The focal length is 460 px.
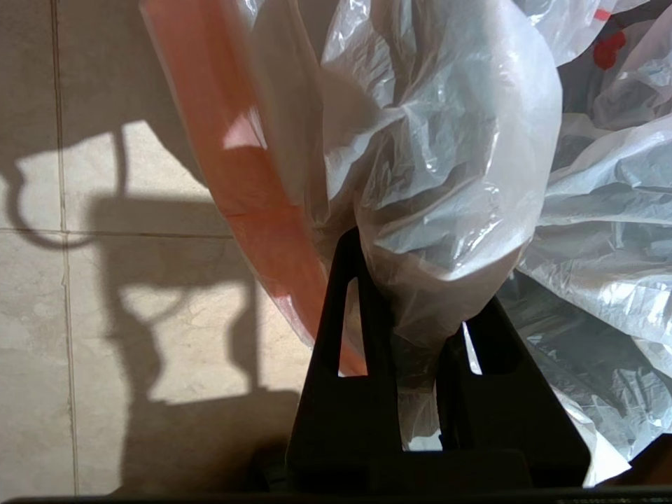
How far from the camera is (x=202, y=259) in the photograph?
0.395m

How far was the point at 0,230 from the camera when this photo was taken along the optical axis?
1.081 feet

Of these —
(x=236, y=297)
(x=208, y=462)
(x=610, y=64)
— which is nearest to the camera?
(x=610, y=64)

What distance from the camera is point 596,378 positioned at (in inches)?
7.39

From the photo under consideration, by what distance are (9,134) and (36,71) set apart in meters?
0.045

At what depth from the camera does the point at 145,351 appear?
424 millimetres

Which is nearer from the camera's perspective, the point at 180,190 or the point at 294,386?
the point at 180,190

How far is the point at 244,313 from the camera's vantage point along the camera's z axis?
44.1cm

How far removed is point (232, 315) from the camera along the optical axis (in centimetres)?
43.7

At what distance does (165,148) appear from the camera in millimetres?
336

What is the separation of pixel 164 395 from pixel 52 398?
9.3cm

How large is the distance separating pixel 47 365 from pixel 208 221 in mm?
187

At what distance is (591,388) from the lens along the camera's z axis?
0.617ft

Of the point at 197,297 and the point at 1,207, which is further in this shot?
the point at 197,297

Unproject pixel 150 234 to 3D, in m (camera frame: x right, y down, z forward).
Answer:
(-0.147, -0.014, 0.366)

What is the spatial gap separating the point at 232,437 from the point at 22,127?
373 millimetres

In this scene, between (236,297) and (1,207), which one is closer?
(1,207)

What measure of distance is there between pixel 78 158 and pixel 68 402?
0.776 feet

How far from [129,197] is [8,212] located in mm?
78

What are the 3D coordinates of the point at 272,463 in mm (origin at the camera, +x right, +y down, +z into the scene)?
(-73, 244, 523)

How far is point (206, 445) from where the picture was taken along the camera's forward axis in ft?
1.684

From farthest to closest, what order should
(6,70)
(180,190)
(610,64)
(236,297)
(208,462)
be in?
(208,462), (236,297), (180,190), (6,70), (610,64)

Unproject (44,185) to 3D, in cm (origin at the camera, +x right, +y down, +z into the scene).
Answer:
(-20.1, -4.5, 32.4)
